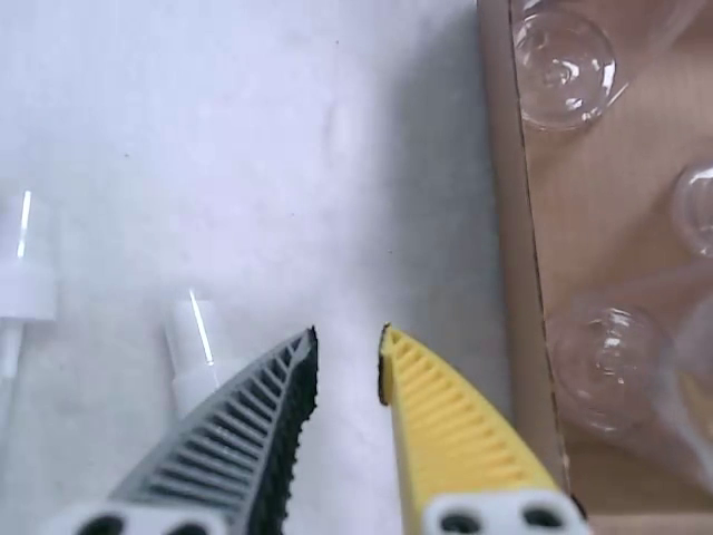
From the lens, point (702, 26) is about 15.7 centimeters away.
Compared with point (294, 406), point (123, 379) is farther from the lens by 5.7 centimeters.
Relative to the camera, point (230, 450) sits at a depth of 8.9 centimeters.
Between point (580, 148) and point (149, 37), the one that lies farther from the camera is point (149, 37).
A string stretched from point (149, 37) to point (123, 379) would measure 12.0 centimeters.
